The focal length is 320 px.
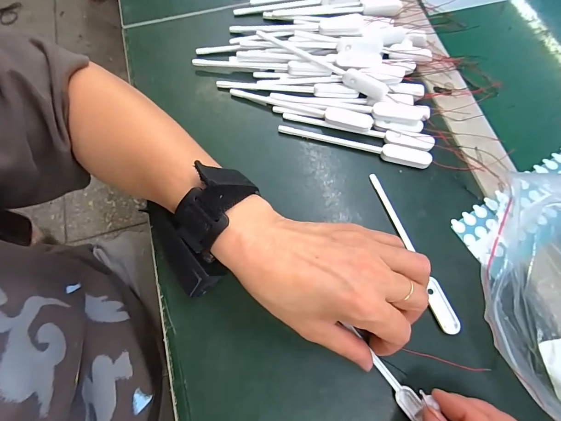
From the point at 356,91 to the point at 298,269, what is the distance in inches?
7.98

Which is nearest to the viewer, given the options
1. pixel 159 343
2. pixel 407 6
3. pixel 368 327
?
pixel 368 327

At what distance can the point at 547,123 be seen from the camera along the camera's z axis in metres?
0.319

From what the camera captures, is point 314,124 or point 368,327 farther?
point 314,124

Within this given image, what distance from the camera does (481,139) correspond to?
0.306 m

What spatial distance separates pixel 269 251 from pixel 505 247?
8.25 inches

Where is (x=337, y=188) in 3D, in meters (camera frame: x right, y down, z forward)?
(0.053, -0.021, 0.294)

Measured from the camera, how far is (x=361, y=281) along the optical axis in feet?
0.628

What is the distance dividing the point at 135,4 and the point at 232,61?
152 mm

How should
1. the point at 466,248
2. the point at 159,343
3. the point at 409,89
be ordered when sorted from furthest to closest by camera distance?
the point at 159,343
the point at 409,89
the point at 466,248

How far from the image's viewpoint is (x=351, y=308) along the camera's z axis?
18.7cm

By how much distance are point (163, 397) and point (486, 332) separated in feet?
1.166

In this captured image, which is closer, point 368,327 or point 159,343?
point 368,327

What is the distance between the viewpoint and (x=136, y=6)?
1.213 feet

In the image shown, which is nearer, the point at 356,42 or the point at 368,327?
the point at 368,327

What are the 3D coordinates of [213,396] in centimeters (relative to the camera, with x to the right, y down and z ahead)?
(-5.1, 14.0, 23.8)

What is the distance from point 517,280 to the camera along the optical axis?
24.5 centimetres

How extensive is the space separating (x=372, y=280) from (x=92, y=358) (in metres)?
0.289

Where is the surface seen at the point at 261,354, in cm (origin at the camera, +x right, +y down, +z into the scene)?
(-1.5, 11.3, 24.9)

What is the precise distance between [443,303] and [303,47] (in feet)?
0.894

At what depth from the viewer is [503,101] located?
32.6 centimetres

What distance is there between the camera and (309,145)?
1.015 feet

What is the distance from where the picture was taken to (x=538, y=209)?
0.923 ft
